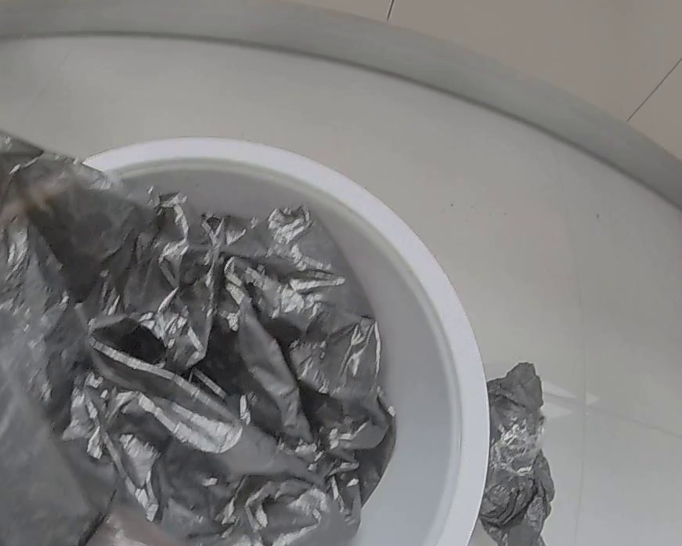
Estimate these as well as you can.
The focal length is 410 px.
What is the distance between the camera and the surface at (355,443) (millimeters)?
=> I'd estimate 175mm.
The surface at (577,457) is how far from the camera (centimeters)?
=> It's roughly 43.5cm from the lens.
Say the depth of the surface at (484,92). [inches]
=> 26.0in.
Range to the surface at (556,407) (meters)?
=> 0.455m, roughly.
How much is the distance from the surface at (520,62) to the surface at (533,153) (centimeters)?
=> roughly 15.4cm
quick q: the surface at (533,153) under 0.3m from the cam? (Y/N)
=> N.
